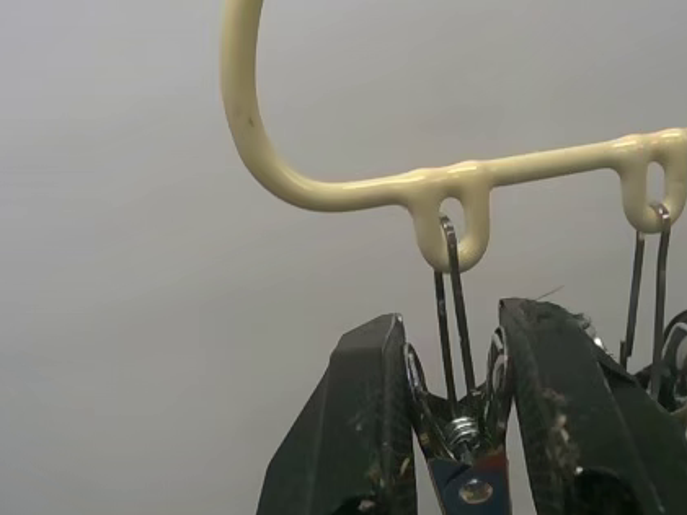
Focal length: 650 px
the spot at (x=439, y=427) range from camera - 10.5 centimetres
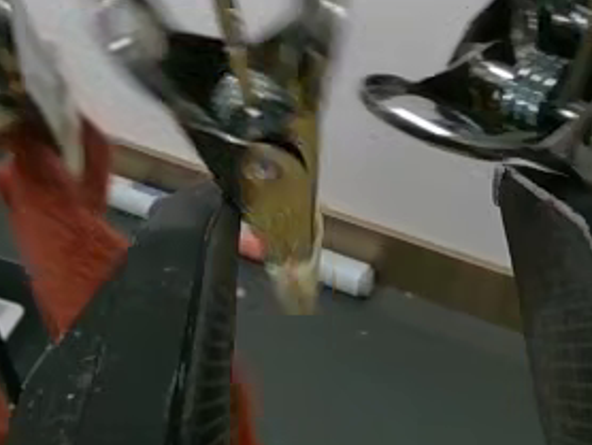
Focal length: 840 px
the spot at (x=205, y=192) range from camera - 9.1 centimetres
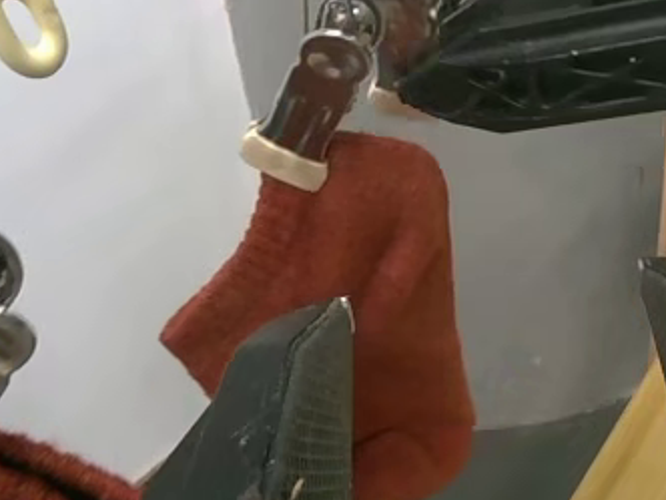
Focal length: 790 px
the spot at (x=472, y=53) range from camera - 17.9 centimetres
